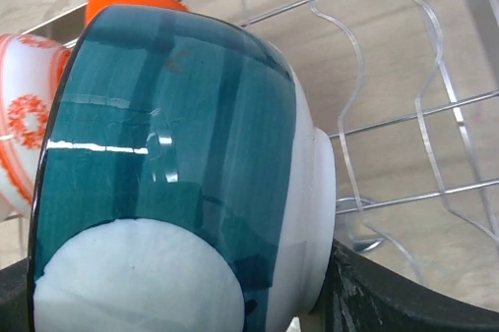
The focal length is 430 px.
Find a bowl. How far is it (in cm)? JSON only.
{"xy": [182, 217], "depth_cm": 8.1}
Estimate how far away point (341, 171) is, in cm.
26.5
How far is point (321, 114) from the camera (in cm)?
27.6
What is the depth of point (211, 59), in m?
0.089
